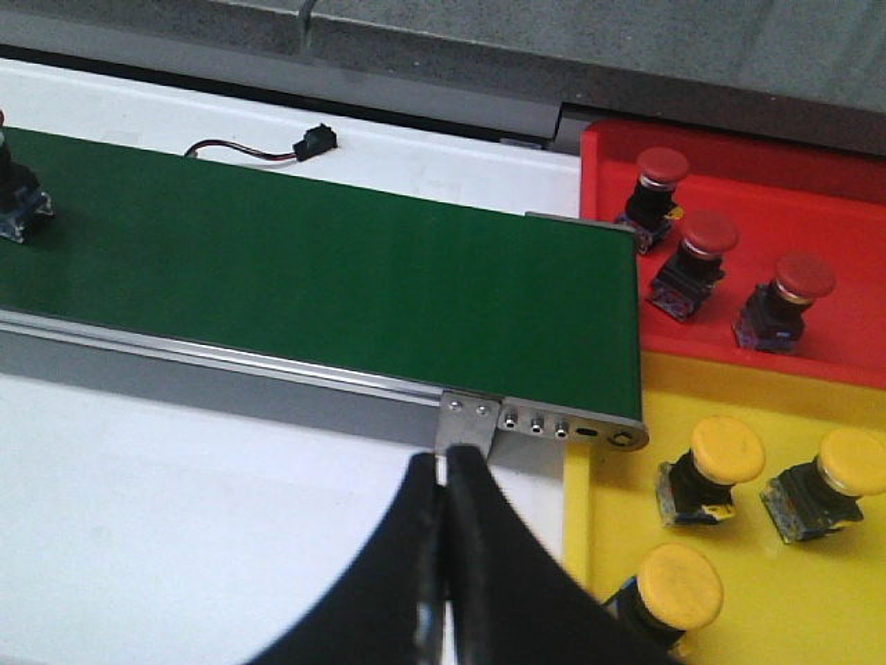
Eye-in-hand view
Relative to the gripper's fingertips, the closer of the red button at (662, 165) and the yellow button at (679, 582) is the yellow button.
Looking at the image, the yellow tray at (805, 601) is positioned relative to the red button at (662, 165) in this vertical direction: down.
The side of the image the red button at (662, 165) must move toward to reach the yellow tray at (805, 601) is the right.
